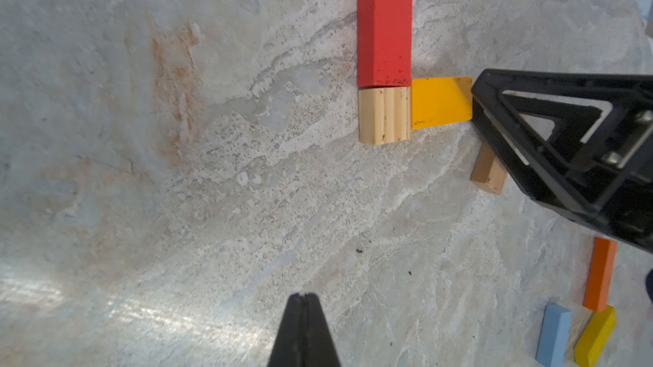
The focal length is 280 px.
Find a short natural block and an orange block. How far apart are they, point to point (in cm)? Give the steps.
Short natural block: pixel (383, 115), depth ~ 16.0 cm
Orange block: pixel (601, 273), depth ~ 36.9 cm
Offset across the image ~ 38.7 cm
Depth offset = 36.9 - 16.0 = 20.9 cm
Straight-line distance = sqrt(offset across the image**2 + depth offset**2) = sqrt(38.7**2 + 20.9**2) = 44.0 cm
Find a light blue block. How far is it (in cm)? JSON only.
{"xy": [553, 334], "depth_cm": 31.3}
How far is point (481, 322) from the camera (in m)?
0.258
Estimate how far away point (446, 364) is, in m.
0.237
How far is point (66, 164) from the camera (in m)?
0.106
